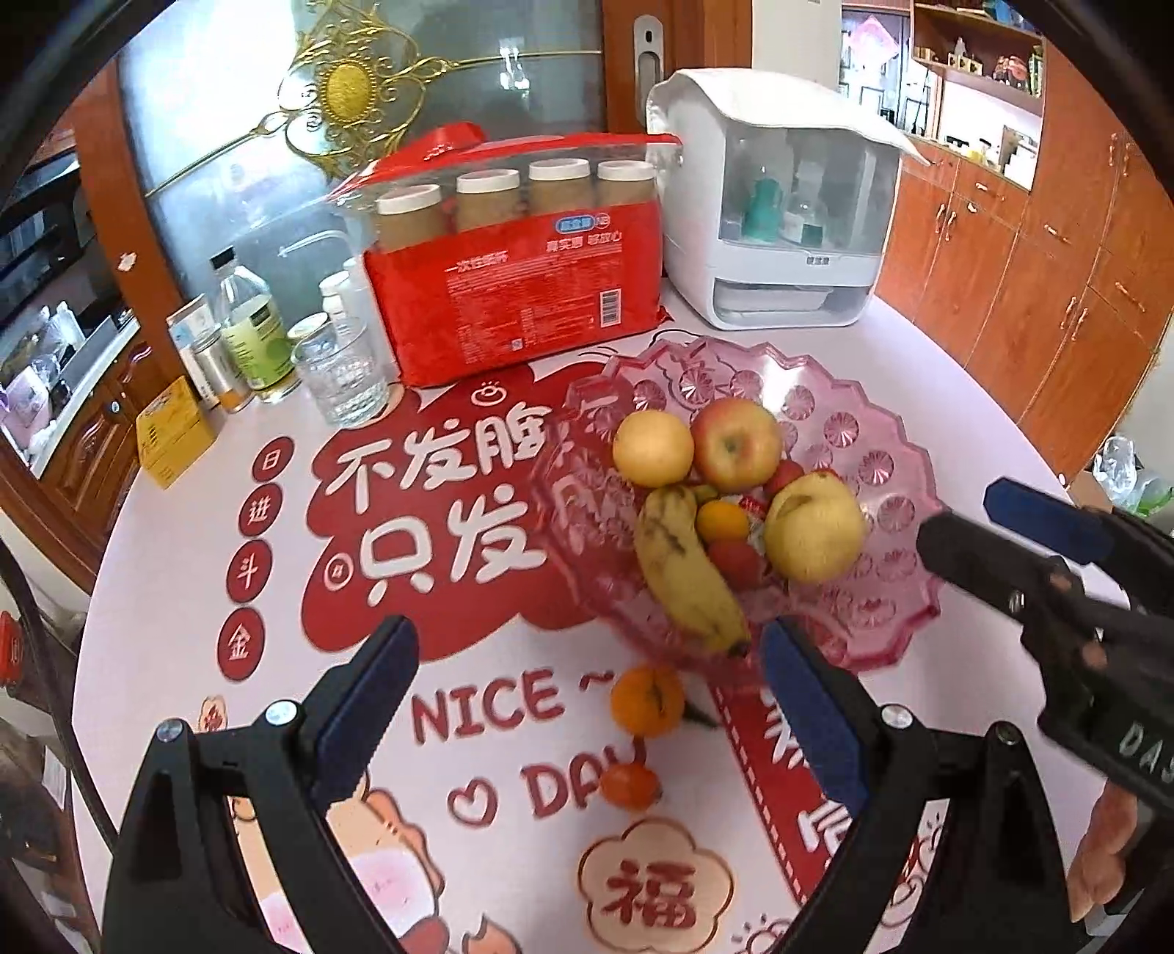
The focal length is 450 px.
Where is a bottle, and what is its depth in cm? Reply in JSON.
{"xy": [242, 306], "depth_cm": 36.1}
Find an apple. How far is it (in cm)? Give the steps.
Pixel: (735, 432)
Endpoints: (733, 397), (742, 491)
Size in pixels = √((742 − 733)² + (491 − 397)²) = 94 px
Actual size ≈ 6.4 cm
Distance = focal length × actual size / size in pixels = 450 × 6.4 / 94 = 30.6 cm
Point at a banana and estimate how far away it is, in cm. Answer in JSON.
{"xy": [687, 584], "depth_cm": 21.4}
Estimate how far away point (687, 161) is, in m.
0.354
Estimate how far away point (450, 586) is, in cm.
29.3
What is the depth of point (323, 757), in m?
0.061
